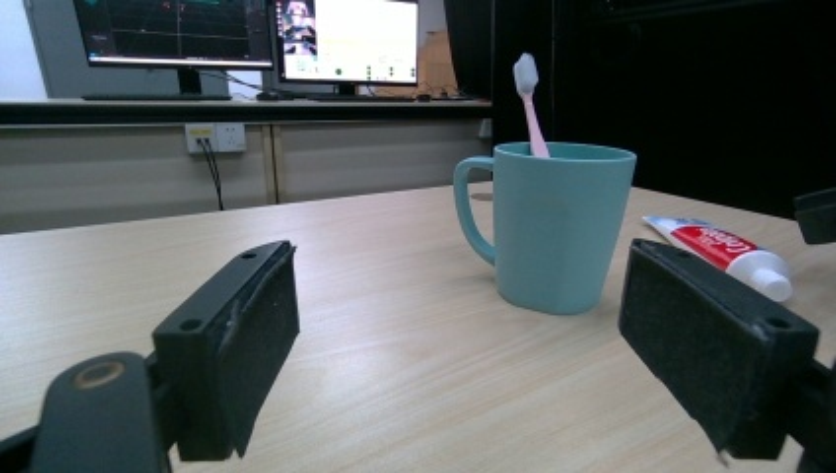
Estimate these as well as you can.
From the tube near x=750, y=263, is the pink toothbrush handle near x=535, y=136 down or up in the frame?
Answer:
up
To reach the pink toothbrush handle near x=535, y=136, which way would the tube near x=750, y=263 need to slide across the image, right or left?
Answer:
left
Does the cup near x=560, y=192 span less than 200 mm in width?
Answer:
Yes
Seen from the wrist camera, is moving the tube near x=750, y=263 toward the cup near x=560, y=192 a move to the right or to the left?
Answer:
left
To get the tube near x=750, y=263 to the cup near x=560, y=192, which way does it have to go in the frame: down or up?
Answer:
up
